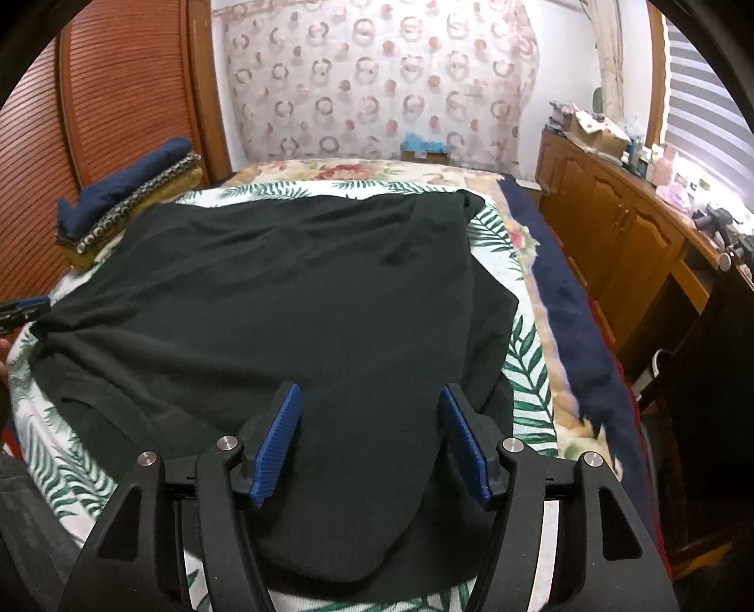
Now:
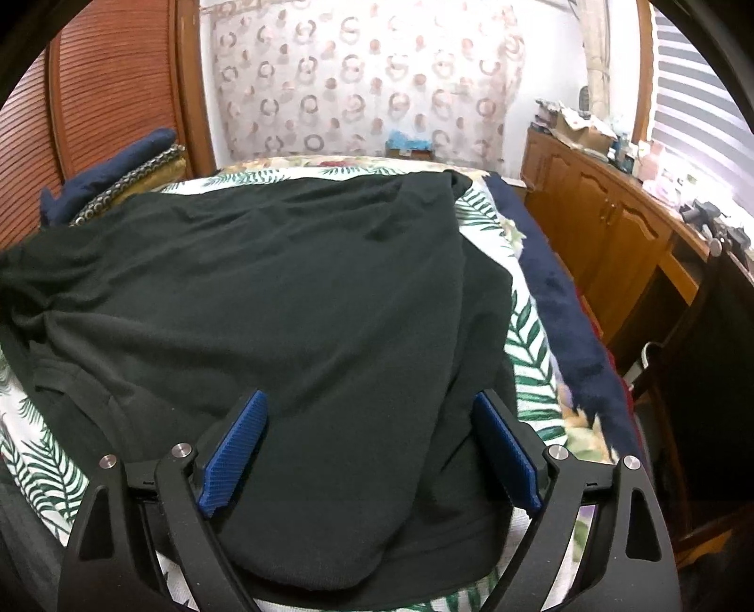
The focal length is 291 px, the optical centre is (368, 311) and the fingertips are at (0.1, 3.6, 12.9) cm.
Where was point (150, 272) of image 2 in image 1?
[173, 291]
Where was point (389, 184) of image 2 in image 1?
[403, 205]
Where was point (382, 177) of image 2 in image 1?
[396, 197]
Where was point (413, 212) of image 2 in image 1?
[426, 237]
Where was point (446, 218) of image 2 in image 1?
[458, 244]
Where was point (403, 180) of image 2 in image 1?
[417, 201]
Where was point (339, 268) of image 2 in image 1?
[356, 295]
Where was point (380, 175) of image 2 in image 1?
[394, 194]
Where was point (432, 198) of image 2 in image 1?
[445, 222]
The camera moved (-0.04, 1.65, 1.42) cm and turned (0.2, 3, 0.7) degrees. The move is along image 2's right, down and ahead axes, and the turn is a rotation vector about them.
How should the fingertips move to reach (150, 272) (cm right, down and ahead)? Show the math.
Same point in image 1: (173, 291)
Lens distortion: too large to triangulate
Depth ≈ 18.5 cm
Right of the camera ≈ -17.7 cm
Down from the camera ≈ -3.2 cm
Offset = (right, down, depth) - fingertips = (-17.7, -3.2, 18.5) - (0.1, 3.6, 12.9) = (-17.8, -6.8, 5.6) cm
Between the fingers? no
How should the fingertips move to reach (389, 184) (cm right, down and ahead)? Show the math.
Same point in image 1: (403, 205)
Lens distortion: too large to triangulate
Depth ≈ 25.3 cm
Right of the camera ≈ 2.0 cm
Down from the camera ≈ -11.9 cm
Offset = (right, down, depth) - fingertips = (2.0, -11.9, 25.3) - (0.1, 3.6, 12.9) = (1.9, -15.5, 12.4) cm
Between the fingers? no
